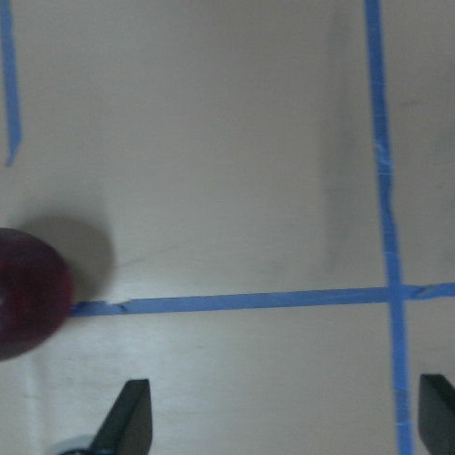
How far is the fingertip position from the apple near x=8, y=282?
Estimated at 6.9in.
